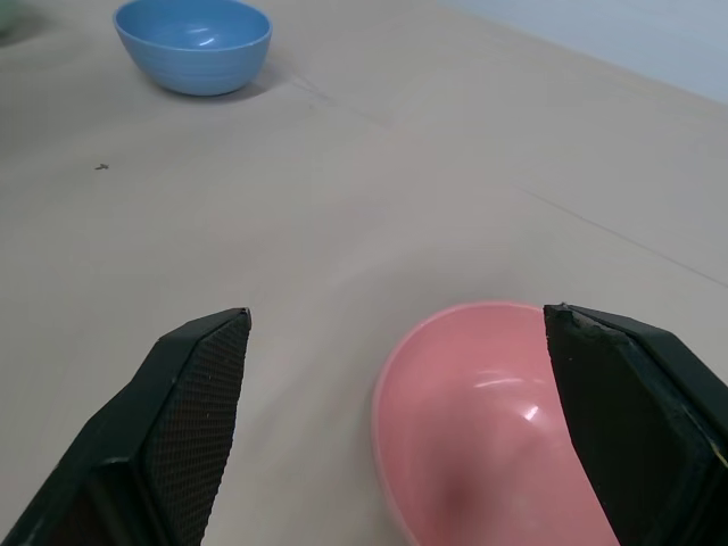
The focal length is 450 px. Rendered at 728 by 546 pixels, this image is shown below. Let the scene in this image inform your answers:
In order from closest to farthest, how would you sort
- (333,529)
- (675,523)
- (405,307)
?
1. (675,523)
2. (333,529)
3. (405,307)

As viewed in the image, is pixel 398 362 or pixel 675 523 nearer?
pixel 675 523

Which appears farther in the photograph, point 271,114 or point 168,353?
point 271,114

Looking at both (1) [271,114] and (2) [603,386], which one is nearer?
(2) [603,386]

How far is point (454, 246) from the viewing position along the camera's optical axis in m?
0.315

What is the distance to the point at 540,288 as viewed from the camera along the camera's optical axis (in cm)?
29.9

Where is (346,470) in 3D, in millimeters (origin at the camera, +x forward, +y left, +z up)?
(201, 5, -89)

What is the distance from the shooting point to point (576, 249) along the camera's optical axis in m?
0.331

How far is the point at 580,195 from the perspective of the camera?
0.381m

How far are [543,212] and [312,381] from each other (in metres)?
0.238

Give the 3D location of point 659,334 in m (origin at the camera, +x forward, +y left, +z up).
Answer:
(0.074, -0.050, -0.010)

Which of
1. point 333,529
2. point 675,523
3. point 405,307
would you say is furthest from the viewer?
point 405,307

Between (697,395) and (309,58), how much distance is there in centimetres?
49.6

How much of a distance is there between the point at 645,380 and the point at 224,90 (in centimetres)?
39.5

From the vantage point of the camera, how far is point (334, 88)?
17.49 inches

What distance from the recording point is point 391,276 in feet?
0.940

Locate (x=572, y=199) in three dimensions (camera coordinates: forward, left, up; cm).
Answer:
(37.5, -18.0, 6.1)

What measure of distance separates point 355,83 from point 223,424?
0.437m

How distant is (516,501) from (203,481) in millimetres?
172

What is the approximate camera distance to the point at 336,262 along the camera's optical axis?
288 mm

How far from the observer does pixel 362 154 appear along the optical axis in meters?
0.375

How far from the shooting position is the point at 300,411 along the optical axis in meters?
0.218

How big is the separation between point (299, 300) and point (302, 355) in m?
0.037
